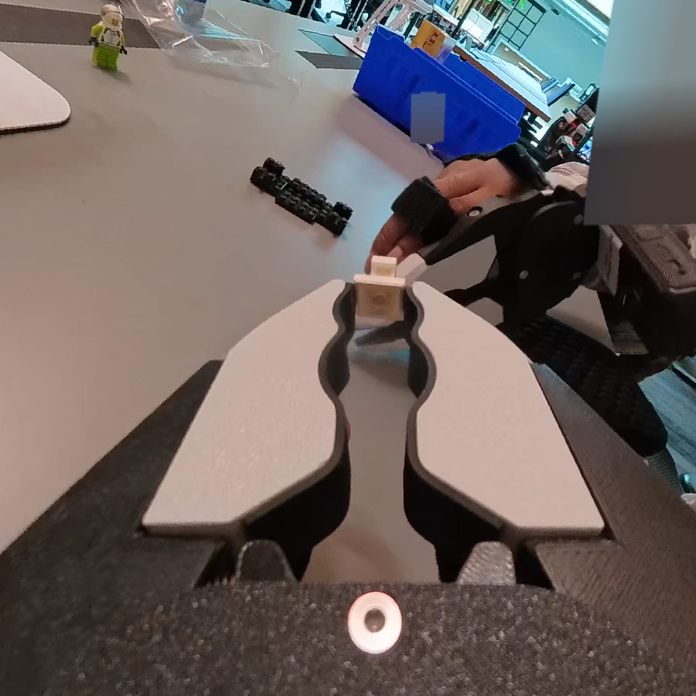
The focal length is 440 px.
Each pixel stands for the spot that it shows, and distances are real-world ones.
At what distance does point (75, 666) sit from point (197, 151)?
34.1cm

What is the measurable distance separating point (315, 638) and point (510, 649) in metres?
0.021

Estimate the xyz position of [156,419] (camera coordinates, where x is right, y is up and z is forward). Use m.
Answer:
(-0.034, -0.012, 0.083)

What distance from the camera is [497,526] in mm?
64

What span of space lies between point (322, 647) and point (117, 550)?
1.25 inches

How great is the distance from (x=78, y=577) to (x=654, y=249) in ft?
0.784

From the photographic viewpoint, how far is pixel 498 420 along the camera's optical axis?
7.9 cm

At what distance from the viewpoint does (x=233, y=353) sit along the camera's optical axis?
3.86 inches

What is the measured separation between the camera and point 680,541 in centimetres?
6.0

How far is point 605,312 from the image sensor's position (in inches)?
30.82

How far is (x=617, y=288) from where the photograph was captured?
225 millimetres

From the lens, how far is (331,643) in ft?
0.164

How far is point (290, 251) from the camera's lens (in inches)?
11.91

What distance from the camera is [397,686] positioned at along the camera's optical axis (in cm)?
4.7

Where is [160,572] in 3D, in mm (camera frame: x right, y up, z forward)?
(-24, -28, 61)

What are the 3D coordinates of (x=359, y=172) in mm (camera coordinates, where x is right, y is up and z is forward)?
(15, 193, 463)
